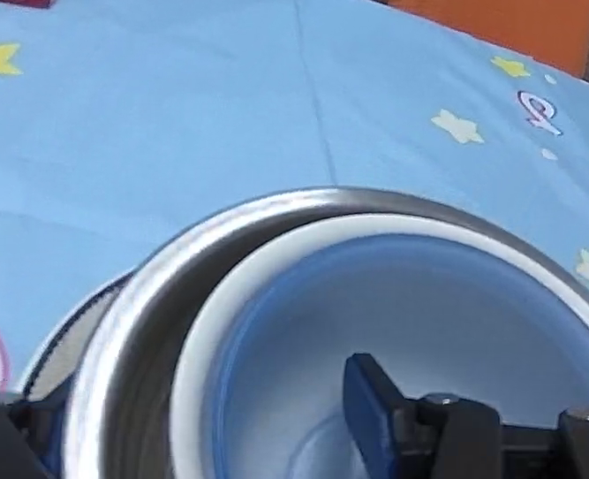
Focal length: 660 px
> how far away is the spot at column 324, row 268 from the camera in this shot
Around 147 millimeters
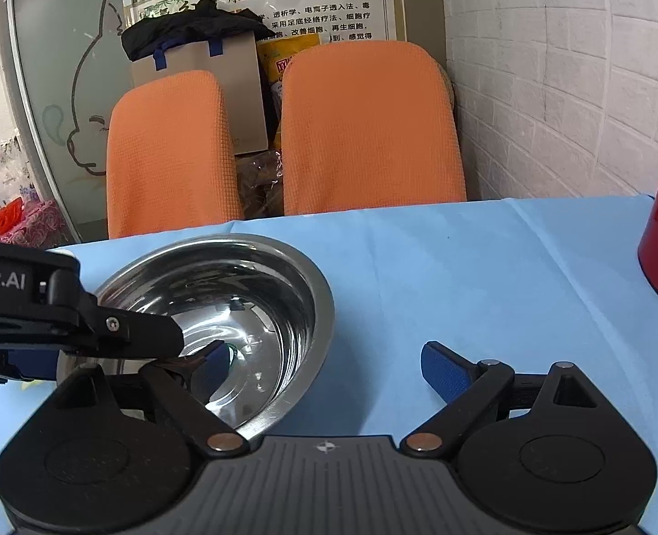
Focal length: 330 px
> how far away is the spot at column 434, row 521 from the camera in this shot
Around 37 millimeters
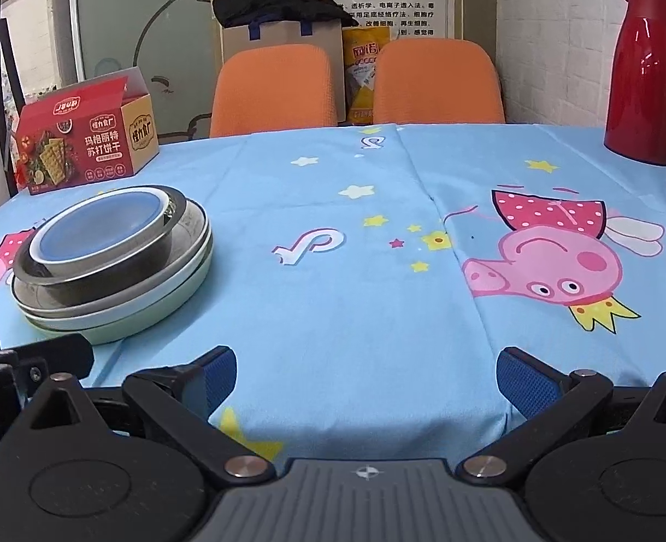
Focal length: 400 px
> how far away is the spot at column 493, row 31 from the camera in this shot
Around 1301 millimeters
